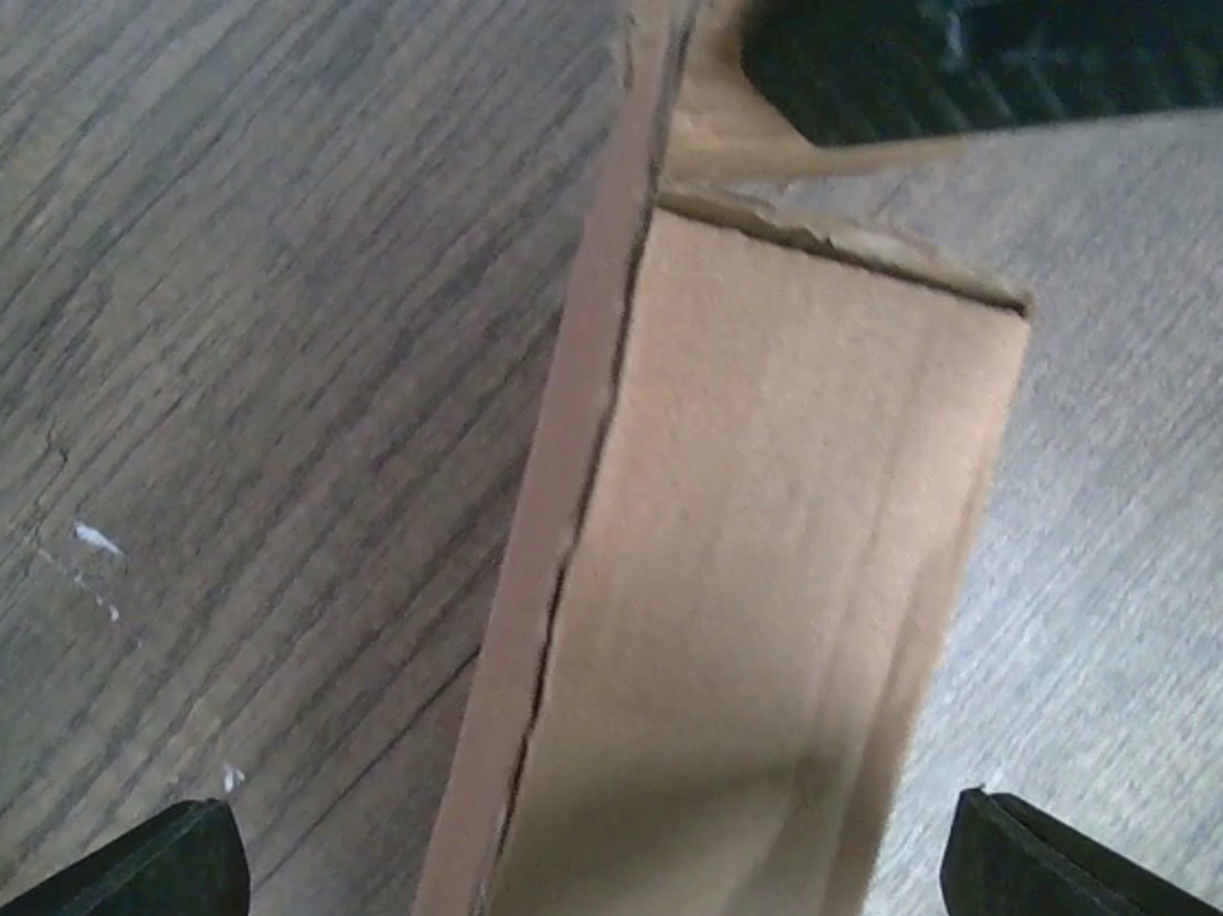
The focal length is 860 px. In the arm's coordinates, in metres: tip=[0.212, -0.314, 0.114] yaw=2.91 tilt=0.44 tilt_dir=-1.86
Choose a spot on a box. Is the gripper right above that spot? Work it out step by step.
Box: at (780, 394)
Going straight down, the gripper lands at: (594, 821)
Error right in the picture ~ 0.022 m
Error up in the picture ~ 0.050 m
Picture right, in the arm's axes = (cos(yaw), sin(yaw)) = (cos(2.91), sin(2.91)) = (-0.973, 0.230)
Picture up, in the arm's axes = (-sin(yaw), cos(yaw)) = (-0.230, -0.973)
Move = error right * picture right + error up * picture up = 0.022 * (-0.973, 0.230) + 0.050 * (-0.230, -0.973) = (-0.033, -0.044) m
Target = tip + move = (0.212, -0.314) + (-0.033, -0.044) = (0.179, -0.358) m
Length of the move = sqrt((-0.033)**2 + (-0.044)**2) = 0.055 m
Lined up (within 0.02 m)? 0.055 >= 0.02, so no
